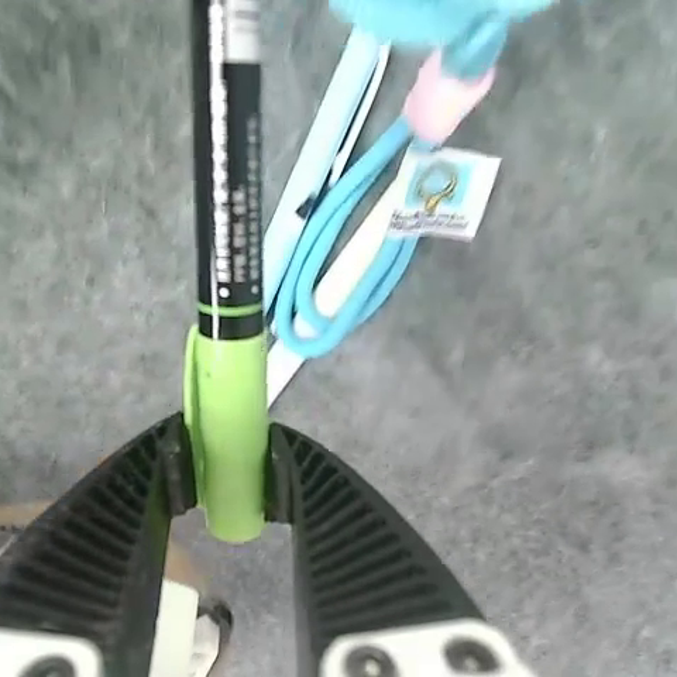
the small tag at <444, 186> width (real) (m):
0.03
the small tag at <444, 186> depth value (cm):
21
